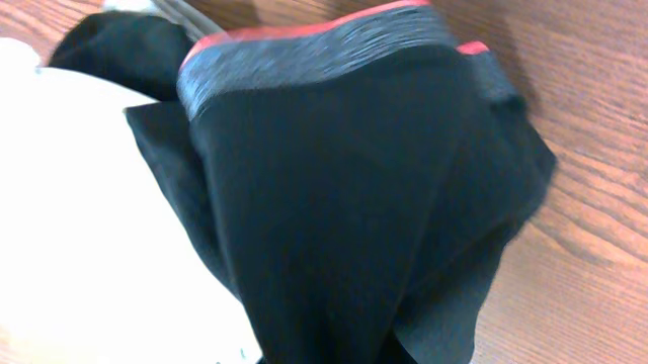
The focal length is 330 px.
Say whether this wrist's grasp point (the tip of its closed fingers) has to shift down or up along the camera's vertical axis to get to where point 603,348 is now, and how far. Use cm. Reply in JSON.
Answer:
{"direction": "down", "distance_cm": 9.1}

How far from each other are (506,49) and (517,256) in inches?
6.10

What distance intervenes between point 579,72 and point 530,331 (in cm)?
19.7

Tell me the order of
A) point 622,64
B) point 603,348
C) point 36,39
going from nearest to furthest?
point 622,64, point 603,348, point 36,39

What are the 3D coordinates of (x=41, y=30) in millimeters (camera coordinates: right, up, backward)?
(-287, 153, -327)

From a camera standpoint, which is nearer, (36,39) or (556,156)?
(556,156)

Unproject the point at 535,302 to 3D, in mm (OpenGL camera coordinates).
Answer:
(161, -93, -252)

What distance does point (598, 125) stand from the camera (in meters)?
0.23

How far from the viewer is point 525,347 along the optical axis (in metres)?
0.26

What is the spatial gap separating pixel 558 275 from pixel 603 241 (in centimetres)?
4.0

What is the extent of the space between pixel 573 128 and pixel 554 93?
1.14 inches

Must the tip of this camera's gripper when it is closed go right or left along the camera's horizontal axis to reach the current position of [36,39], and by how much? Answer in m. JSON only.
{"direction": "left", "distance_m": 0.292}

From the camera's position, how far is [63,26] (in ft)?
1.05

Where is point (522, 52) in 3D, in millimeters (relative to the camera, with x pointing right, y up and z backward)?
(141, 94, -235)

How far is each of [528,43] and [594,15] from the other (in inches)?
1.70

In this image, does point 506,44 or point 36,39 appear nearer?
point 506,44

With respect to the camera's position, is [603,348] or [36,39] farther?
[36,39]

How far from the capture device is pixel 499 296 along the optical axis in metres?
0.26

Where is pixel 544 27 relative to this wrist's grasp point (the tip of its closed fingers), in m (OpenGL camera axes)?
(0.154, 0.143, -0.135)

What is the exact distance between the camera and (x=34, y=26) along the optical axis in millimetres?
328

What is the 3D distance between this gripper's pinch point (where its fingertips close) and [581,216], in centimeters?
23.5

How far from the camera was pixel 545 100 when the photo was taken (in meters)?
0.23

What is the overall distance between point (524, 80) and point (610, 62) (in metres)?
0.05

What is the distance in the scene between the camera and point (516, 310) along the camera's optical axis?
0.26m

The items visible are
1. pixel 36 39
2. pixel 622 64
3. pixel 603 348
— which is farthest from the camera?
pixel 36 39

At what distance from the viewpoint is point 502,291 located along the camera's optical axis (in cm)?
25.6

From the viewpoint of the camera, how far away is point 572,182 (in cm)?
23.7
